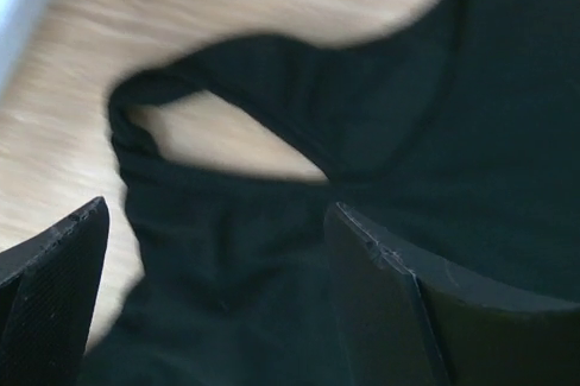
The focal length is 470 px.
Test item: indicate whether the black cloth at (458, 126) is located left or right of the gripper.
Right, as far as I can tell.
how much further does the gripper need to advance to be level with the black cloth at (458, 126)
The black cloth at (458, 126): 9.8cm.
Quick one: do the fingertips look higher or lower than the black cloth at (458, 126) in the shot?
In the shot, the fingertips appear lower than the black cloth at (458, 126).
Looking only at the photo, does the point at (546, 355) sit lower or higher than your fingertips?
The point at (546, 355) is lower in the photo.
